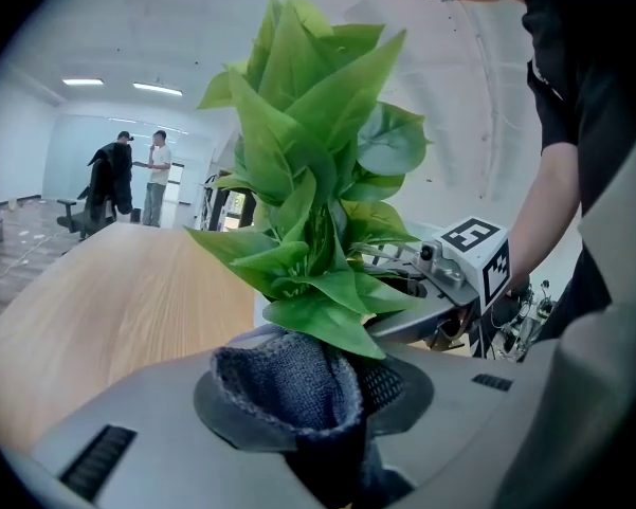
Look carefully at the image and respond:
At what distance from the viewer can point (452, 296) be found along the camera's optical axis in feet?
0.475

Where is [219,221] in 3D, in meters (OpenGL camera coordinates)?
(-0.461, 0.157, -0.673)

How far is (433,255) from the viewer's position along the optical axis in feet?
0.602

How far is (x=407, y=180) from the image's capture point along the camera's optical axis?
5.019 metres

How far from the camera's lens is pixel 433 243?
0.608ft

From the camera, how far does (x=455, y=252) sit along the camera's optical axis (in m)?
0.163

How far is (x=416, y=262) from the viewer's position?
20.8 centimetres

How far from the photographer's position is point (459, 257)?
157 mm

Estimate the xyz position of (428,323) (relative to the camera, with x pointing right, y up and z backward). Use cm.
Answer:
(11.0, -6.8, -13.5)

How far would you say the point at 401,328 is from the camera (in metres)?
0.128
